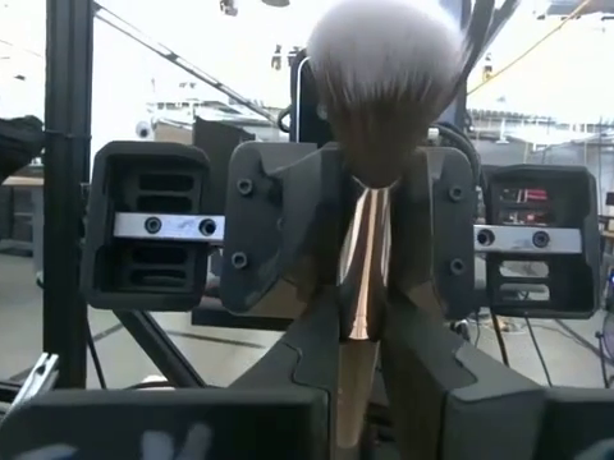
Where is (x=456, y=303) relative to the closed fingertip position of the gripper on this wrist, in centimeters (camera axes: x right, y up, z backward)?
(3.4, -0.5, -2.1)

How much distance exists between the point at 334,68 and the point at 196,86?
14.403ft

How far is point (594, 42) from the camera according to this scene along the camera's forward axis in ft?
11.98

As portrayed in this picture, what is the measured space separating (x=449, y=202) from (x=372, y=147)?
0.06 meters

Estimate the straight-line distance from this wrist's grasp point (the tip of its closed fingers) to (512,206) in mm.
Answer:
79

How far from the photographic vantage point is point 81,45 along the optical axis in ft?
1.39

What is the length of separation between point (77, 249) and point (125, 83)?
3.96 metres

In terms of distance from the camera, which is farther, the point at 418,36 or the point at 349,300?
the point at 349,300

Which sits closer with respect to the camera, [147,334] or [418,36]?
[418,36]

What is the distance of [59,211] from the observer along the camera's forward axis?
17.01 inches

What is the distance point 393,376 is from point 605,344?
132.64 inches

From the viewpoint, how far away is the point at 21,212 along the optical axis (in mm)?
3864

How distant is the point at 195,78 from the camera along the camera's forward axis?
4065 millimetres

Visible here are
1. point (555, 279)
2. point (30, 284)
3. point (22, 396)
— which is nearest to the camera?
point (555, 279)

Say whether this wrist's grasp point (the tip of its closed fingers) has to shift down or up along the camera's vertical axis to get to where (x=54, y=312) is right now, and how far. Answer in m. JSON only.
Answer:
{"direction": "down", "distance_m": 0.069}

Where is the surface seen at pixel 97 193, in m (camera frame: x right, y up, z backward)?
(-0.077, 0.013, -0.154)

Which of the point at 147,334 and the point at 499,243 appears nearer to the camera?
the point at 499,243

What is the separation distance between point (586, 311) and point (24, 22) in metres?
5.24

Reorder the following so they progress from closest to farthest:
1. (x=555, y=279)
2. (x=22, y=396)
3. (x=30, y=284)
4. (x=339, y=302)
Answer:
(x=339, y=302) → (x=555, y=279) → (x=22, y=396) → (x=30, y=284)

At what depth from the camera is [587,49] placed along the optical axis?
3.67 metres

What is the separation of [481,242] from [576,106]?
4586mm

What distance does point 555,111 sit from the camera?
12.635 ft

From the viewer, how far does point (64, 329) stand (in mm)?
450

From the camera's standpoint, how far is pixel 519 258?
0.14m

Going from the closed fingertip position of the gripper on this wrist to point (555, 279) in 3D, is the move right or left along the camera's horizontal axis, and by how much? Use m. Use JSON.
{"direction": "right", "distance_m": 0.075}

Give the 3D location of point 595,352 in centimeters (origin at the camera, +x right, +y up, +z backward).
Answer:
(208.9, -88.4, -290.7)

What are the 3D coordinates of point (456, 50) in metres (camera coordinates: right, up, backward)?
(0.027, 0.033, -0.075)
